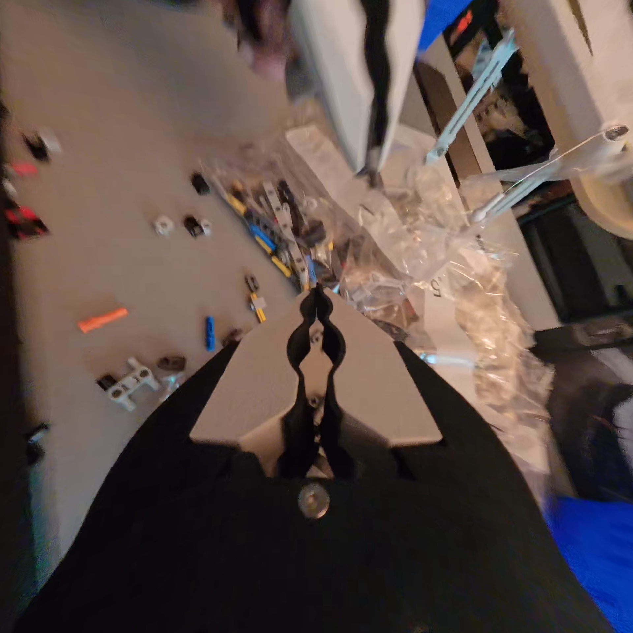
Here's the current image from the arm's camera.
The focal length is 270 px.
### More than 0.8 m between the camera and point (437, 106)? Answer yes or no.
no

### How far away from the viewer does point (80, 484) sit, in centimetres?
about 13.9 cm

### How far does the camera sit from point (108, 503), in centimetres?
about 5.2 cm

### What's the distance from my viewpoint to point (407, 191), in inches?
about 12.7 in

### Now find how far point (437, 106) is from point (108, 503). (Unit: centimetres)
about 64.3 cm

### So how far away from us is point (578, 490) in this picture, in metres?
about 0.351 m

